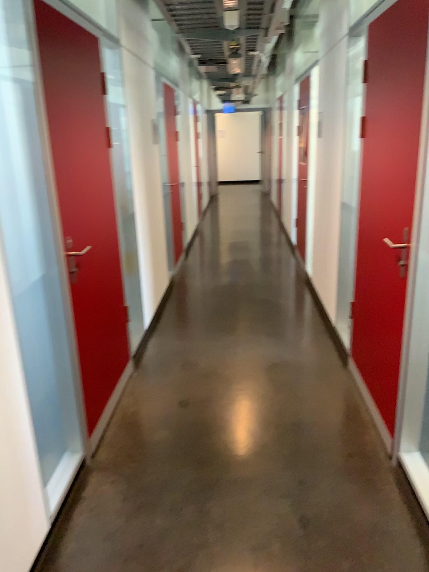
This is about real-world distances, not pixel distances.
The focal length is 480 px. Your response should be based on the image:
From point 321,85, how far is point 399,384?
2868 mm

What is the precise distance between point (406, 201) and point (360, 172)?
476 millimetres

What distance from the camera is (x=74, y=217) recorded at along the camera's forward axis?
220 cm

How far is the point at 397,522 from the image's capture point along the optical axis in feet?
6.47

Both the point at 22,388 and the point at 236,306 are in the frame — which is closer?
the point at 22,388

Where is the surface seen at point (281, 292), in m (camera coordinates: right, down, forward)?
(0.69, 0.13, 4.87)

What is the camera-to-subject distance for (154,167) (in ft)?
13.8

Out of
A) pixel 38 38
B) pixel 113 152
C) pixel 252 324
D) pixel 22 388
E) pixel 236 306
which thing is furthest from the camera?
pixel 236 306

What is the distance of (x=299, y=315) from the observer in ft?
14.0

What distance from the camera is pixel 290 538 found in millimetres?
1918

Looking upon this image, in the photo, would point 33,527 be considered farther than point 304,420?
No

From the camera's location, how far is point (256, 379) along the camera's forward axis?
3188 millimetres

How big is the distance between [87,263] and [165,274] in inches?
92.4

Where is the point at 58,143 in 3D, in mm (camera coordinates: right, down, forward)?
(-668, -588, 2051)

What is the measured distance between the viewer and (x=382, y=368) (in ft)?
8.19

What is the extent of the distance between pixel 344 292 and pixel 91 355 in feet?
6.54

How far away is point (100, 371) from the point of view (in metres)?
2.60

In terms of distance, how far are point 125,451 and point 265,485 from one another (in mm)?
757

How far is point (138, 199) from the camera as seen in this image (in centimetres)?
355

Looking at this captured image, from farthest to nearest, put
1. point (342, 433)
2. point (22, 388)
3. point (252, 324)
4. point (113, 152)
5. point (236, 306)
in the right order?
point (236, 306), point (252, 324), point (113, 152), point (342, 433), point (22, 388)

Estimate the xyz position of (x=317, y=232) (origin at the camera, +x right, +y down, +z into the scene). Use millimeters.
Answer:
(983, -448, 4520)

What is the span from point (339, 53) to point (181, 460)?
9.83 ft

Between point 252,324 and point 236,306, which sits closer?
point 252,324
